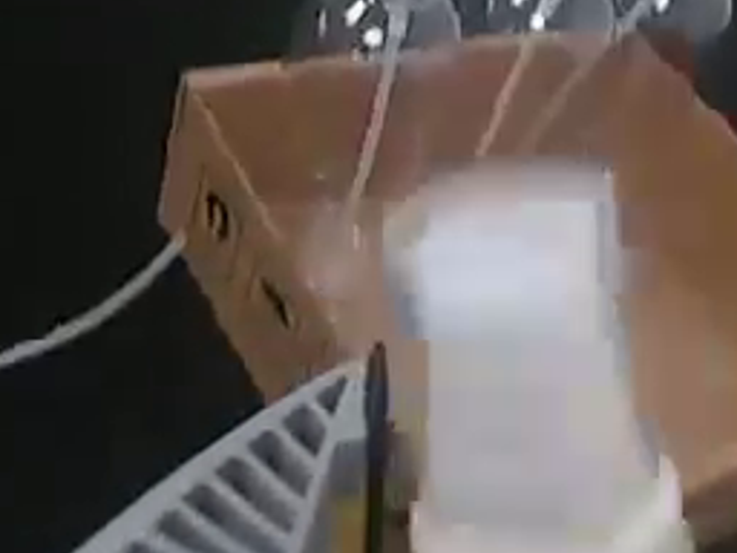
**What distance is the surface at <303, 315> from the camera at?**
Estimated at 13 inches.

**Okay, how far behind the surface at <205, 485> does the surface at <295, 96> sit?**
That's about 9 inches.

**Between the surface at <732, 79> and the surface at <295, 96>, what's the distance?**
10 inches

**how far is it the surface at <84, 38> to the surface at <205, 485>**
Just about 14 inches.

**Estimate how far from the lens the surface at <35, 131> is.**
Close to 16 inches.

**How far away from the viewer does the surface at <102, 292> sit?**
14 inches, roughly.

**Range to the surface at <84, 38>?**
That's 17 inches.

